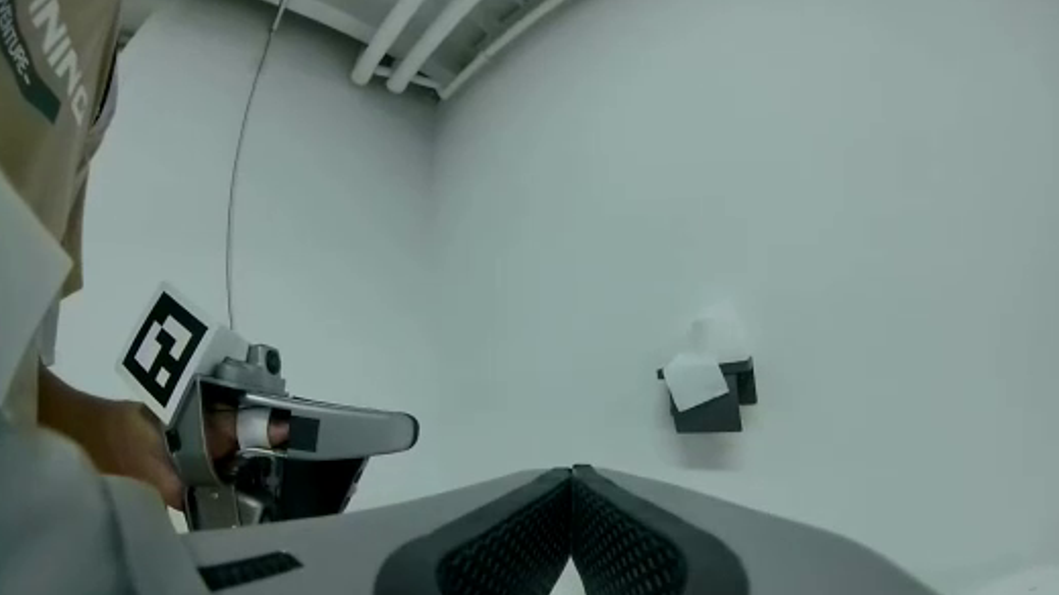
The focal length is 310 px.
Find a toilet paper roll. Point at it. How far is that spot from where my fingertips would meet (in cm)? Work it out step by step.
Where the fingertips would meet: pixel (555, 456), depth ≈ 10.7 cm
Toilet paper roll: pixel (691, 377), depth ≈ 54.4 cm
Ahead = object depth - fingertip depth = 54.4 - 10.7 = 43.7 cm
Right of the fingertips ≈ 22.5 cm
Down from the fingertips ≈ 7.1 cm
Distance = √(ahead² + right² + down²) = √(43.7² + 22.5² + 7.1²) = 49.7 cm
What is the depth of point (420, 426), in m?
1.12
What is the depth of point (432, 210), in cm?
136.2
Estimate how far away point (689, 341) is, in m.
0.65
